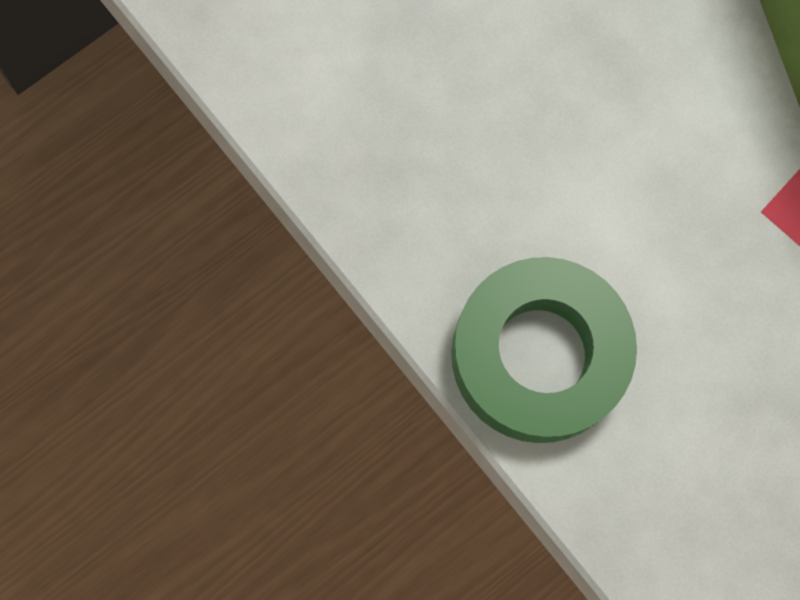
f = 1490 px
Q1. Give me the range from the camera to the point at x=570, y=555. Use cm. Leave out the unit.
A1. 50

Q2. How far back from the lens is the point at x=112, y=153 (cm)? Leave out the unit.
A2. 135

Q3. Estimate the true distance between the point at x=506, y=398 and the point at x=118, y=129. Use cm. Leave out the unit.
A3. 93

Q4. is the point at x=118, y=445 behind the point at x=774, y=103 depth-wise
A4. Yes.

Q5. Assess if the point at x=498, y=582 is at a larger distance from the camera than the point at x=506, y=398.
A5. Yes.

